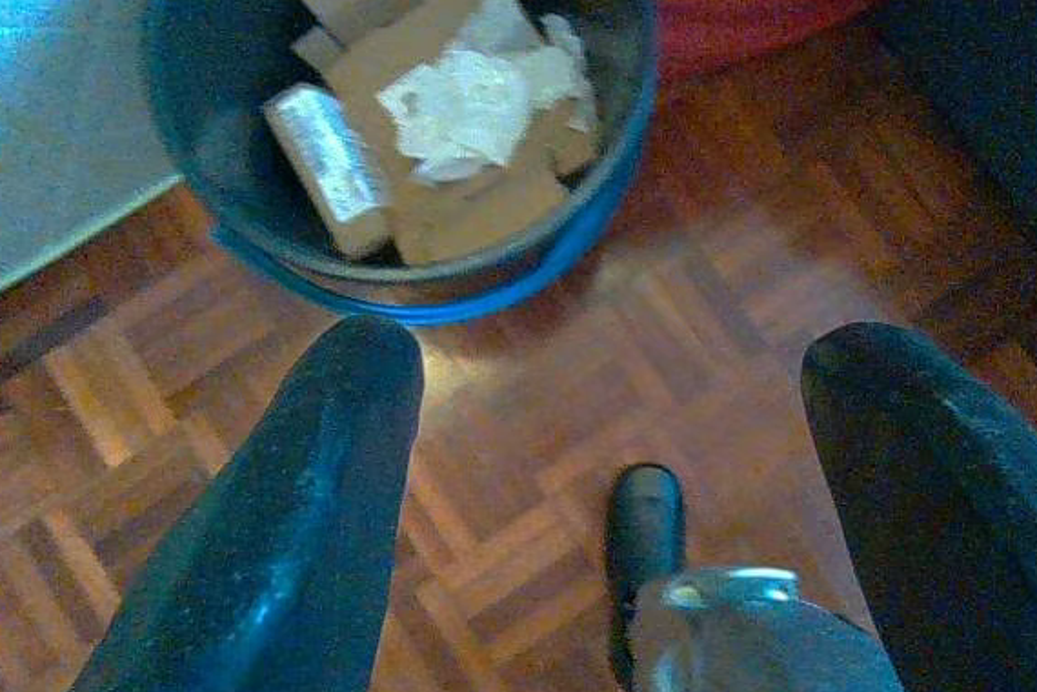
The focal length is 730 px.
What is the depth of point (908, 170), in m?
0.687
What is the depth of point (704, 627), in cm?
30.7
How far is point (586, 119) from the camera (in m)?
0.484
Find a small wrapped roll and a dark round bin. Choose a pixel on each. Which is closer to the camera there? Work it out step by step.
Small wrapped roll: pixel (330, 155), depth ≈ 51.6 cm
Dark round bin: pixel (208, 193), depth ≈ 41.3 cm
Compare the depths: 41.3 < 51.6
Answer: dark round bin
